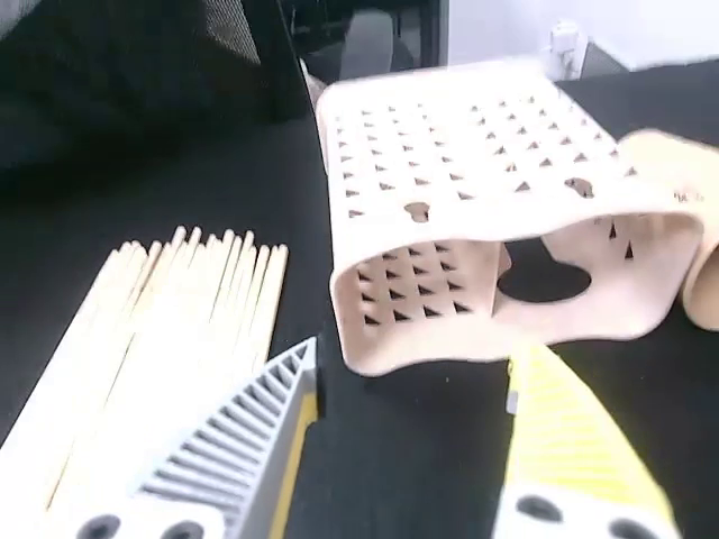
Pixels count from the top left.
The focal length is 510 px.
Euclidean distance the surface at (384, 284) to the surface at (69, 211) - 23.8 centimetres
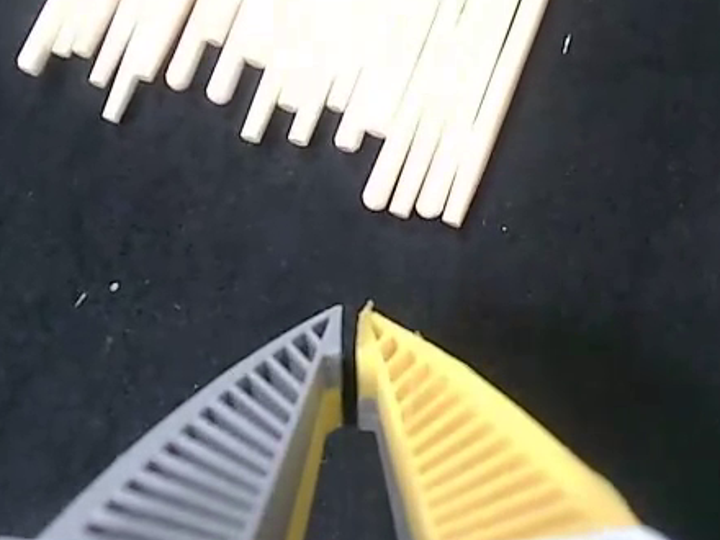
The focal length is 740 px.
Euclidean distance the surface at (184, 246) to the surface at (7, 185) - 4.6 centimetres
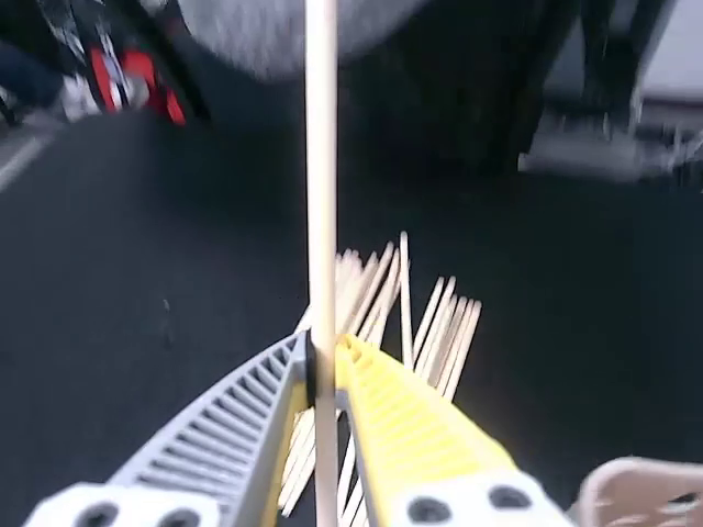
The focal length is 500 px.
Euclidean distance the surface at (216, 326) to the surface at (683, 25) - 140.3 centimetres
